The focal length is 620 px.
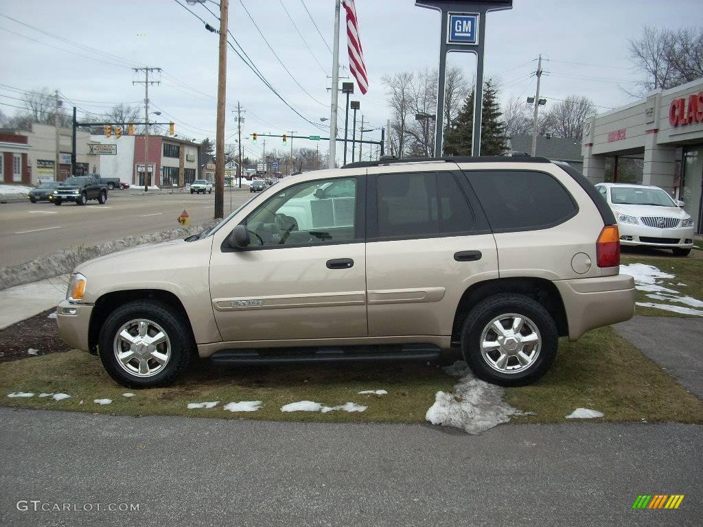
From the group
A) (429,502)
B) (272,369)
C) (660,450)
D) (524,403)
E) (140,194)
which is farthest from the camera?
(140,194)

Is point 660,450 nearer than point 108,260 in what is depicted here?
Yes

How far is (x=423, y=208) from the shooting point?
5129 millimetres

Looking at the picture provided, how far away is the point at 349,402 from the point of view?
4805mm

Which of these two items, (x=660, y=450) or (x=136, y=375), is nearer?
(x=660, y=450)

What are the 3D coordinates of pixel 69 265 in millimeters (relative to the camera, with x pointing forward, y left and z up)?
(11570, 5234, -45)

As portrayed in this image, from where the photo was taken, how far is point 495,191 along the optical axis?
5.18 m

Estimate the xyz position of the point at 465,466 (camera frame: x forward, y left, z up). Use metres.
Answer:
(3.76, -0.69, -1.22)

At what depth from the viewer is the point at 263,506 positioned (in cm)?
329

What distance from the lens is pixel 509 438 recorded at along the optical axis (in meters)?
4.16

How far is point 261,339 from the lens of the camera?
5062 millimetres

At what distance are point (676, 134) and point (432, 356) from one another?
20.0m

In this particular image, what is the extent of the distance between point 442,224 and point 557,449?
195cm

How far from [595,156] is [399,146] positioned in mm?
36361

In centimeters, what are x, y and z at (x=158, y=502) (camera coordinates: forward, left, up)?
(332, 103, -128)

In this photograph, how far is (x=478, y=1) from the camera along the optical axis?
1285 cm

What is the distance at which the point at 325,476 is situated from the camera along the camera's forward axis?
364 cm

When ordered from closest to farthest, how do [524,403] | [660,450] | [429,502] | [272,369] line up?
1. [429,502]
2. [660,450]
3. [524,403]
4. [272,369]

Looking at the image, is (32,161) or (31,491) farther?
(32,161)

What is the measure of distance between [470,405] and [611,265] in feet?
5.37

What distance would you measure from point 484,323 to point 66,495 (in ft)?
10.3

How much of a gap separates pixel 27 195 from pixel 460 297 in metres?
48.0

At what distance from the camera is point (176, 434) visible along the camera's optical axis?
425 cm
